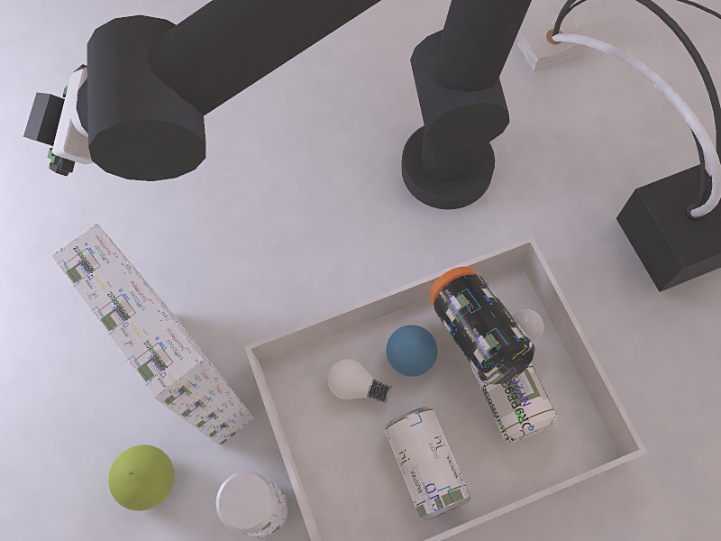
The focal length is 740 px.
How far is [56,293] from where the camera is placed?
1.044m

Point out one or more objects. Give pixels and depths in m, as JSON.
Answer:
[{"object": "box", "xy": [150, 336], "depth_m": 0.707}, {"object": "can", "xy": [251, 504], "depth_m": 0.812}, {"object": "ball", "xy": [530, 323], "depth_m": 0.908}]

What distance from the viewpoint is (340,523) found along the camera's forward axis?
0.914m

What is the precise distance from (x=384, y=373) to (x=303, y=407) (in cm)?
11.5

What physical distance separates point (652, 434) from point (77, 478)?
73.9 cm

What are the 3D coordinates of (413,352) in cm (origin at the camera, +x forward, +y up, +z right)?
(92.6, -10.2, 6.6)

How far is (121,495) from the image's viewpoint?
876mm

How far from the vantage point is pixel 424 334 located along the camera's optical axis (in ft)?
3.080

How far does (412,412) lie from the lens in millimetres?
898

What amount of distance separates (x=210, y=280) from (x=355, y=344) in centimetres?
22.7

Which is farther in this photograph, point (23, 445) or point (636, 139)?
point (636, 139)

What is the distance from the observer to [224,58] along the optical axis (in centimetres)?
63.2

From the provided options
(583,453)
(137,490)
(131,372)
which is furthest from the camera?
(131,372)

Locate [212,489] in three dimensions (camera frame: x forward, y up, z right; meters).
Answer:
(0.937, -0.277, -0.188)

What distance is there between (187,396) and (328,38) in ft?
2.253

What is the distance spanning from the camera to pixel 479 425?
95.4 centimetres

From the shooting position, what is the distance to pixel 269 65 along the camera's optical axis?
2.131ft

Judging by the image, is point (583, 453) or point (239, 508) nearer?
point (239, 508)
